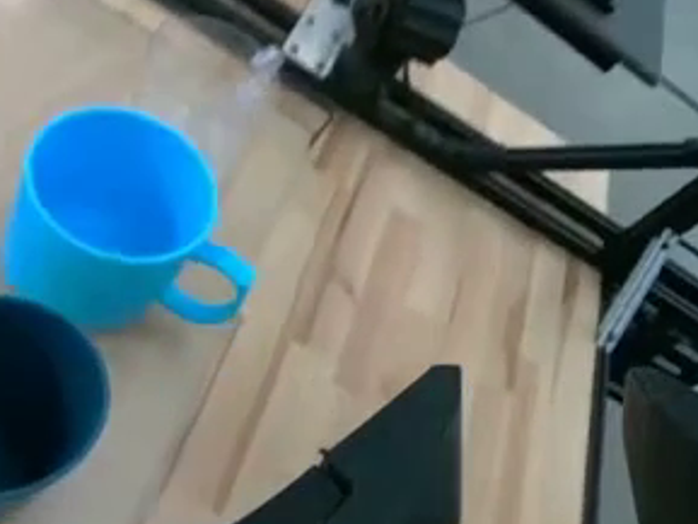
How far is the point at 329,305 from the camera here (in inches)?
27.54

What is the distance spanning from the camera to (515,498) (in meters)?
0.687

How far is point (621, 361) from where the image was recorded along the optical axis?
3.195 feet

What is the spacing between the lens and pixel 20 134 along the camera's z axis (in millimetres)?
470

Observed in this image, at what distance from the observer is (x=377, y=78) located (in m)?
0.818

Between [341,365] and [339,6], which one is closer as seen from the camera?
[341,365]

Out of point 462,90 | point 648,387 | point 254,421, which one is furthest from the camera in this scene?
point 462,90

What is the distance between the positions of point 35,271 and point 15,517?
0.363 ft

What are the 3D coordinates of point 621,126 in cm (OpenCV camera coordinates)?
(94.6, -47.1, 260.7)

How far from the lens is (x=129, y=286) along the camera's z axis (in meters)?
0.385

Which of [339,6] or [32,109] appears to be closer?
[32,109]

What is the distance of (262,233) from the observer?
514mm

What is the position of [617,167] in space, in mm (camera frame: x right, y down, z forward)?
(278, -98, 782)

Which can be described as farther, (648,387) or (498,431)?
(498,431)

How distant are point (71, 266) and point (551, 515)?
503 millimetres

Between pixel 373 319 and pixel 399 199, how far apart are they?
152 mm

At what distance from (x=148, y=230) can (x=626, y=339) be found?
690mm

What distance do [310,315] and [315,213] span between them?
106 mm

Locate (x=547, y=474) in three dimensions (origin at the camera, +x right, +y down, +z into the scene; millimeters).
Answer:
(186, 200, 717)

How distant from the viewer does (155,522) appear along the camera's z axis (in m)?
0.546

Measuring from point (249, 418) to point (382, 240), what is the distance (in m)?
0.235

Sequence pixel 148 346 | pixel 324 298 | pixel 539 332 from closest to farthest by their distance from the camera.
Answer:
pixel 148 346, pixel 324 298, pixel 539 332

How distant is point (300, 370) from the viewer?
2.144 feet
